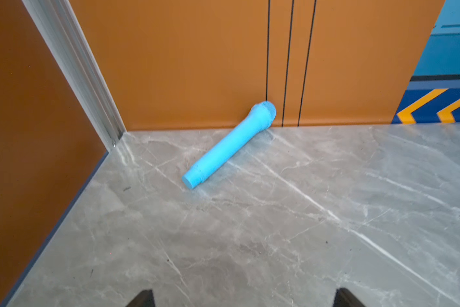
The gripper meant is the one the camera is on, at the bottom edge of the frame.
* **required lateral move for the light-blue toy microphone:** left
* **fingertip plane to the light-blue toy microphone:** 30.0 centimetres
